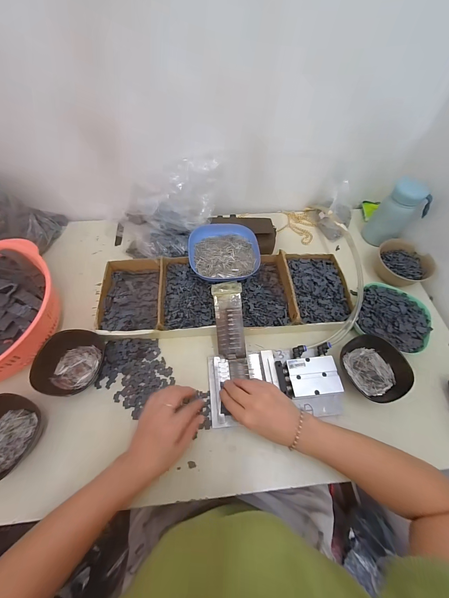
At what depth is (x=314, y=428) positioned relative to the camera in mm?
389

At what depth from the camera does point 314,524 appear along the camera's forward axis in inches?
18.33

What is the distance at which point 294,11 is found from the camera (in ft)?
2.103

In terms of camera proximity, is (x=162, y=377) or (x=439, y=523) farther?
(x=162, y=377)

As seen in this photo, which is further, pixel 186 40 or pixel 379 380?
pixel 186 40

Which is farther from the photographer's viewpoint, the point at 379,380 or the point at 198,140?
the point at 198,140

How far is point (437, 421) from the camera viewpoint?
0.437 metres

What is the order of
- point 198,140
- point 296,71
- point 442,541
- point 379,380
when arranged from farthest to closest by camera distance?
1. point 198,140
2. point 296,71
3. point 379,380
4. point 442,541

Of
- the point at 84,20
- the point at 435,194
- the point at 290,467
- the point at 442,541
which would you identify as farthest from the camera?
the point at 84,20

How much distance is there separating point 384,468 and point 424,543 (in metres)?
0.071

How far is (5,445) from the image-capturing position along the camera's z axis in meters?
0.365

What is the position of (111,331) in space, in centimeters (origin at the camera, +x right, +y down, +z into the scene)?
(-20.4, 5.8, 44.6)

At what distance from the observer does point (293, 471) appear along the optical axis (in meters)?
0.374

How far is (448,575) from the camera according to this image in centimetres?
23.0

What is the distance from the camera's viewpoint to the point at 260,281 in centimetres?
53.0

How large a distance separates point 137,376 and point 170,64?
2.797 feet

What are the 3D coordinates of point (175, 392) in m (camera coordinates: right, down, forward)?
(-0.072, 0.138, 0.361)

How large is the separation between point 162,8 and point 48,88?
0.382 m

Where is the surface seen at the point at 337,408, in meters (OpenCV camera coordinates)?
(0.194, 0.188, 0.425)

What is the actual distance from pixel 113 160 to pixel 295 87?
571mm

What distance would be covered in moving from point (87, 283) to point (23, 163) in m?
0.332

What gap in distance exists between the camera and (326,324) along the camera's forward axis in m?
0.463

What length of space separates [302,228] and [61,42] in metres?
0.713
